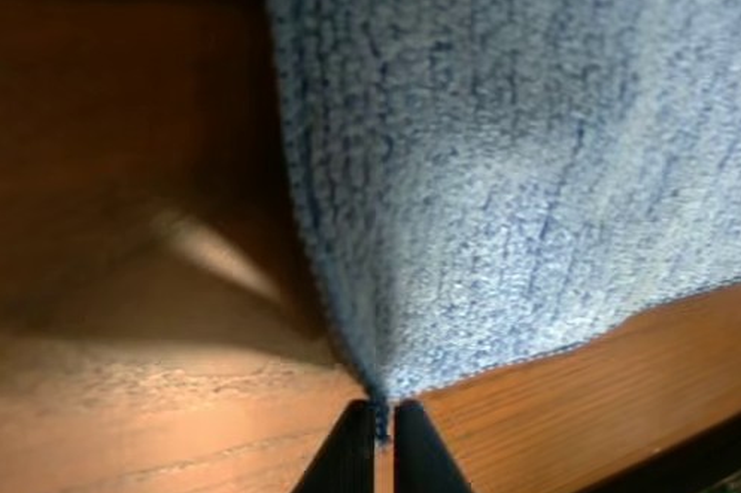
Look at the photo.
How far off is the blue cloth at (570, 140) from the fingertips in each gripper direction? -> 3.5 centimetres right; 5.2 centimetres up; 1.6 centimetres forward
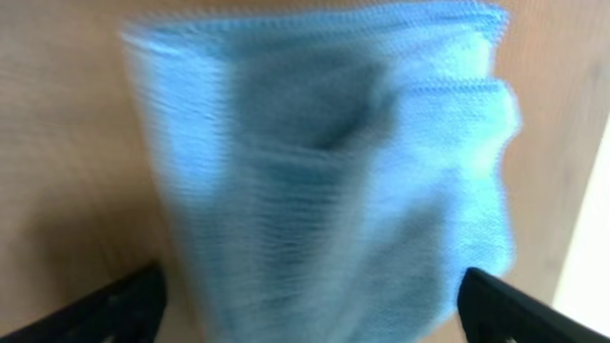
How far off is the blue cloth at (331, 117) from the fingertips in each gripper direction? -> 0.9 centimetres right; 4.2 centimetres up; 3.2 centimetres forward
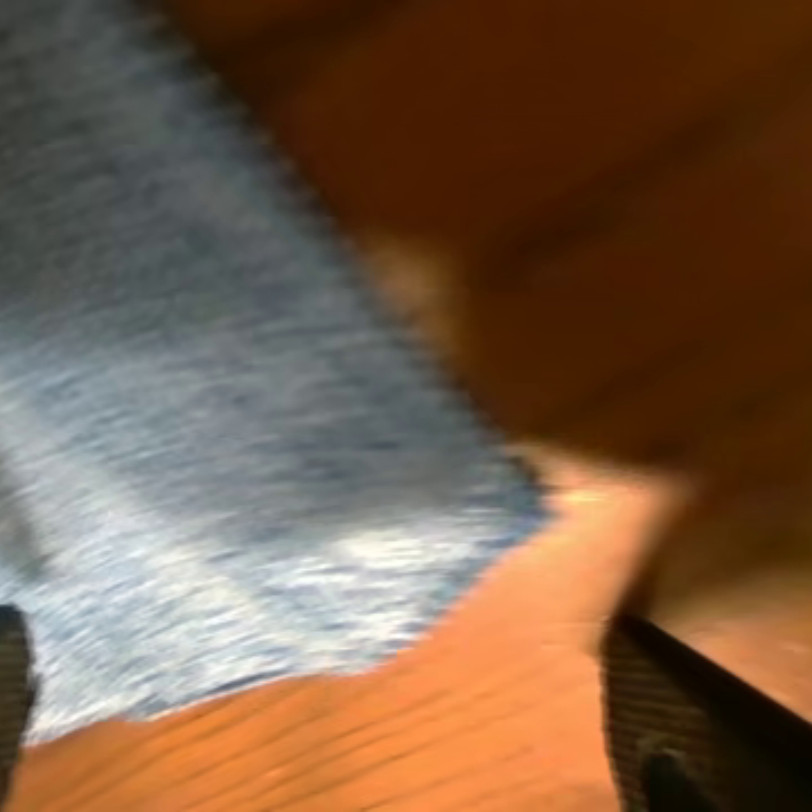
How far off is the blue cloth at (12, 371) from the fingertips in each gripper direction? -> 3.5 centimetres left; 4.0 centimetres up; 0.5 centimetres forward
